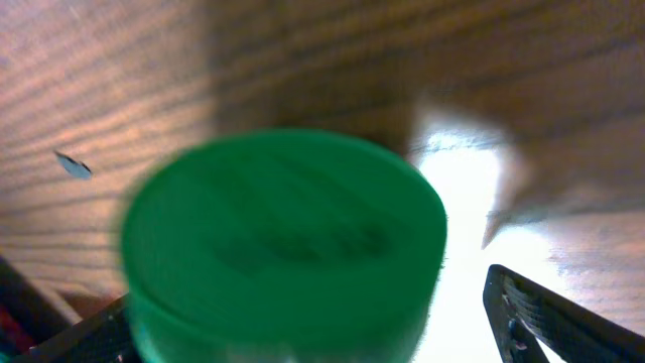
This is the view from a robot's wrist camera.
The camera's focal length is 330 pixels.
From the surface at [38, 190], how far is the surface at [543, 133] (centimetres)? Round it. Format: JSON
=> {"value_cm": 20}
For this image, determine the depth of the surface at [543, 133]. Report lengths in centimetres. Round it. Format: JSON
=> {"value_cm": 8}
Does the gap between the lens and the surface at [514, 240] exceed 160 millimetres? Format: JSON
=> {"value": false}
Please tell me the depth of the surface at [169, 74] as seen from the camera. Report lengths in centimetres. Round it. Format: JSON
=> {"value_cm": 10}
